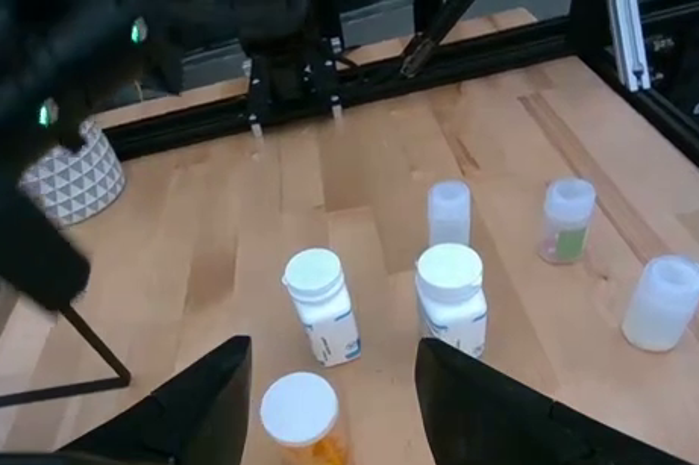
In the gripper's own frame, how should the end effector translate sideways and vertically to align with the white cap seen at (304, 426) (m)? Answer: left: 0.004 meters, then down: 0.118 meters
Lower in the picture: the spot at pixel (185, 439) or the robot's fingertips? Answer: the spot at pixel (185, 439)
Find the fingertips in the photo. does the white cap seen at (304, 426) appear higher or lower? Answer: lower
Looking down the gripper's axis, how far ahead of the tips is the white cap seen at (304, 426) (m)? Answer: 0.136 meters
